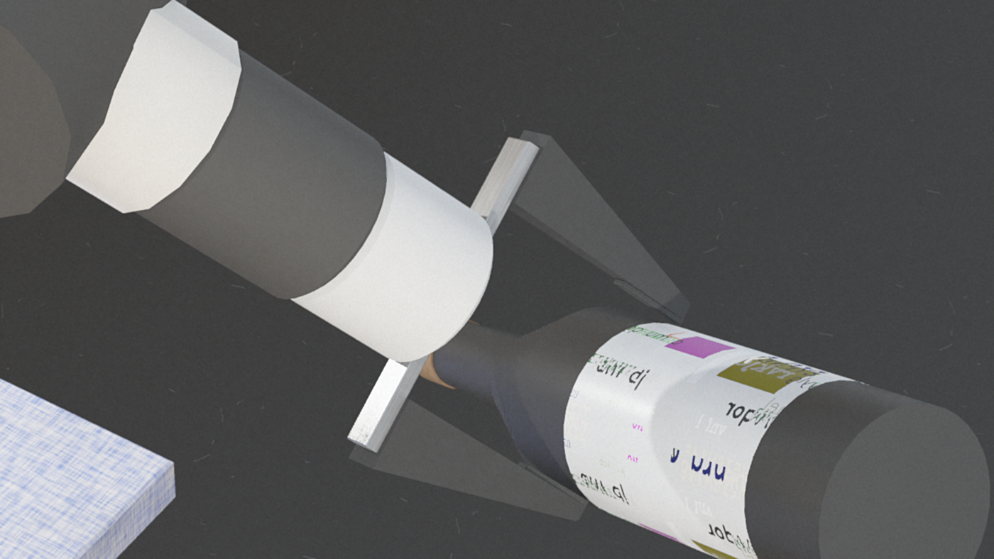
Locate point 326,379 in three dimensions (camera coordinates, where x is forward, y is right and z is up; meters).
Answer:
(2.582, -0.162, -0.095)

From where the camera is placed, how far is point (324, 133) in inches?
35.95

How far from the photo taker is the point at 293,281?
924 millimetres

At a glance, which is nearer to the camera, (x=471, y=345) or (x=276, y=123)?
(x=276, y=123)

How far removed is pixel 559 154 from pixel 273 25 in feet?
6.678

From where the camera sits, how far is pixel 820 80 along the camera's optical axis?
9.709 feet

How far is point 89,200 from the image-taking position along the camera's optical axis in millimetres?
2760

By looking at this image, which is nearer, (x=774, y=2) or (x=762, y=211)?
(x=762, y=211)

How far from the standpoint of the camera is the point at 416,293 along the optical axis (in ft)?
3.081

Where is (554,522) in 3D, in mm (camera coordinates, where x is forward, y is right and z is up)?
(2456, 52, -220)

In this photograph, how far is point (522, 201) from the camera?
98.1 cm

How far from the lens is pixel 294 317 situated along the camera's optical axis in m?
2.643

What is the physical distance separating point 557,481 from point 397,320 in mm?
130

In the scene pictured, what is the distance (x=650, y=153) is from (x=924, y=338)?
1.232 feet

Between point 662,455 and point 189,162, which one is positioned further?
point 662,455

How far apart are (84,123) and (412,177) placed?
148 millimetres

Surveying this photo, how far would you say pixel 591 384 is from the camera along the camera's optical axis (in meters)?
1.010
